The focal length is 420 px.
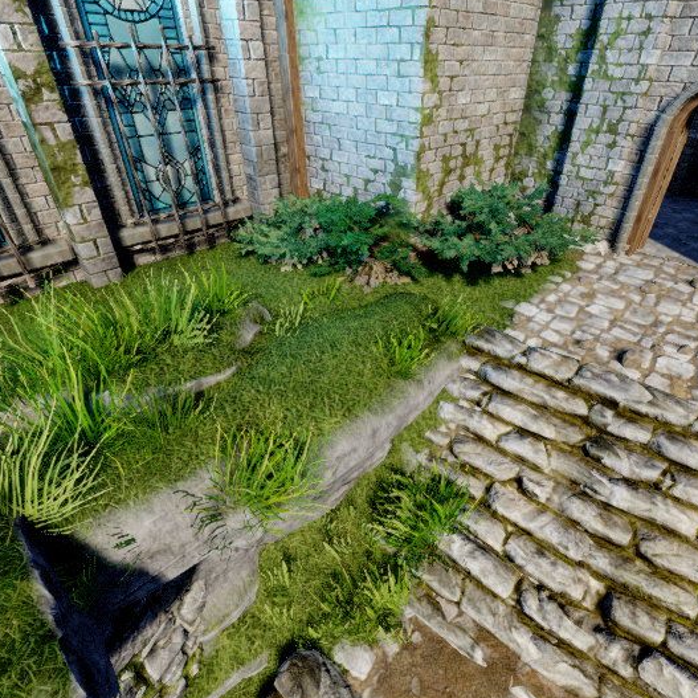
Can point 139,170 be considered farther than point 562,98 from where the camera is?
No

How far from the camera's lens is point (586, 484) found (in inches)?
183

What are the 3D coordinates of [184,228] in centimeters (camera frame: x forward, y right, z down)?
(735, -275, -203)

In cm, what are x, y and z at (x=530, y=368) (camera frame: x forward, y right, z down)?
(551, 243, 27)

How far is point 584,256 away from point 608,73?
2.84 metres

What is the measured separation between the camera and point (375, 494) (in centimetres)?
535

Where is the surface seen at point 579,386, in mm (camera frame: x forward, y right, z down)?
(5149, 2899, 466)

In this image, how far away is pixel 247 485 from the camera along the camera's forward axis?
371 centimetres

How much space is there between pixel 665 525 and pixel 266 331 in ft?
16.8

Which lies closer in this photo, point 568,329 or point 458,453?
point 458,453

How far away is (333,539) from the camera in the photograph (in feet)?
17.2

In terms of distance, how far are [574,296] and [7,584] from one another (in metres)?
7.23

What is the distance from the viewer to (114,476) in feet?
12.2

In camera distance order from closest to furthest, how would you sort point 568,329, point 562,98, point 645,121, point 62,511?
point 62,511
point 568,329
point 645,121
point 562,98

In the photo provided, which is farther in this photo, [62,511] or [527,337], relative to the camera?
[527,337]

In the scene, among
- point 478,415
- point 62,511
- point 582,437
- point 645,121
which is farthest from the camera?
point 645,121

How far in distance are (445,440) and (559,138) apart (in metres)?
6.00

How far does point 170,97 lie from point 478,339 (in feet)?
19.4

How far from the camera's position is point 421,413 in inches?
225

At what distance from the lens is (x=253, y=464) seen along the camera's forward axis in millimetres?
3978

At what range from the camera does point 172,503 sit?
3695 millimetres

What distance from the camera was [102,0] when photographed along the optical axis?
18.6 feet

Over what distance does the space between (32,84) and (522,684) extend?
8428mm
